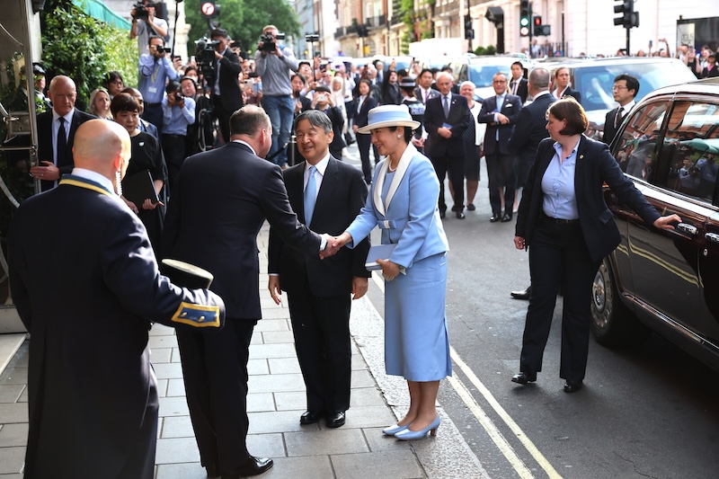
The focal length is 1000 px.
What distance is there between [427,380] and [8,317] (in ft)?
11.9

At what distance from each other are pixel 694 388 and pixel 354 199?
2.56 metres

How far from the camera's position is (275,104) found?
14867mm

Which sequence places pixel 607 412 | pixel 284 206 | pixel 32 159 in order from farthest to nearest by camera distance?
pixel 32 159, pixel 607 412, pixel 284 206

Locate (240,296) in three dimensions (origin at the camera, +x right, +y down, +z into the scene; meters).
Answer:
(-0.57, 0.27, 4.79)

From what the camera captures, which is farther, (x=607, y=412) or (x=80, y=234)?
(x=607, y=412)

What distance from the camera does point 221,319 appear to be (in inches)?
146

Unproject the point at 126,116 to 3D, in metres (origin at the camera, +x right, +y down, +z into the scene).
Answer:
(-1.79, -0.95, 7.70)

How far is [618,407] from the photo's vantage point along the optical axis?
6043 millimetres

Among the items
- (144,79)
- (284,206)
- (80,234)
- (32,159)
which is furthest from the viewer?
(144,79)

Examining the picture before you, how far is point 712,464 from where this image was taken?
5.14 m

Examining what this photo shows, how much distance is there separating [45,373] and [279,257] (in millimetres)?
2200

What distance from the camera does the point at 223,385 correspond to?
15.9ft

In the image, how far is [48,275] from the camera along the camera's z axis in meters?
3.54

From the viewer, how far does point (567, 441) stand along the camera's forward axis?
5531mm

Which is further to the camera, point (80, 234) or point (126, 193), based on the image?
point (126, 193)

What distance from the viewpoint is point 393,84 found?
66.3ft

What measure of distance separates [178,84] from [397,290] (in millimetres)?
7719

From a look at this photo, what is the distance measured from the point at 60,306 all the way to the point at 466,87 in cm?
1127

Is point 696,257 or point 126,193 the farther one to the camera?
point 126,193

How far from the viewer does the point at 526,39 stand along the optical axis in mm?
55062

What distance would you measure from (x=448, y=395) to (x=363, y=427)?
0.98 meters

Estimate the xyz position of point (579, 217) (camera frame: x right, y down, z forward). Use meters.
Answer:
(1.36, -0.13, 6.18)
